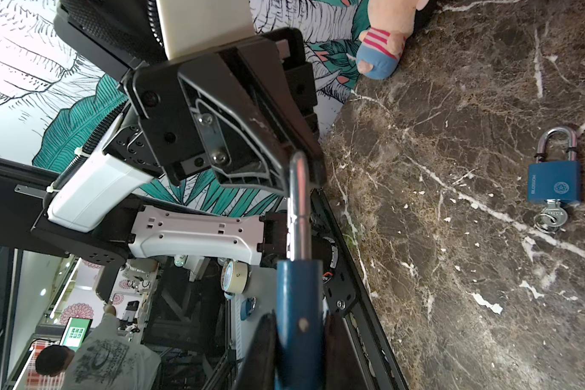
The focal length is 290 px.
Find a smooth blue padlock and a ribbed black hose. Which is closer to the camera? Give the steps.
Smooth blue padlock: pixel (553, 183), depth ≈ 26.1 cm
Ribbed black hose: pixel (79, 160), depth ≈ 32.5 cm
Depths: 26.1 < 32.5
Closer: smooth blue padlock
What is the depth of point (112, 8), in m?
0.18
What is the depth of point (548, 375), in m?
0.24
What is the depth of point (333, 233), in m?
0.55
